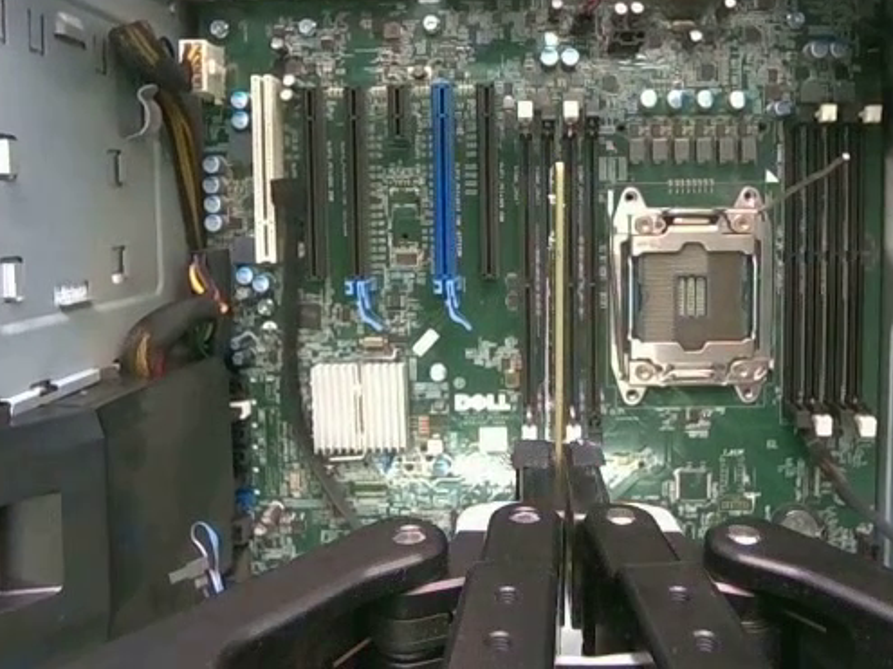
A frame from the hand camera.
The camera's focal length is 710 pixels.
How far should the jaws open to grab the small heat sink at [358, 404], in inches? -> Best guess: 1.8in.
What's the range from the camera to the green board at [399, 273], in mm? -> Roughly 340mm.
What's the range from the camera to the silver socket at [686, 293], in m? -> 0.337m, roughly.
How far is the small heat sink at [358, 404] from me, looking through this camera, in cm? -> Looks like 33.8cm.
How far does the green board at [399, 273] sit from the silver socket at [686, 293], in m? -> Best guess: 0.137m.
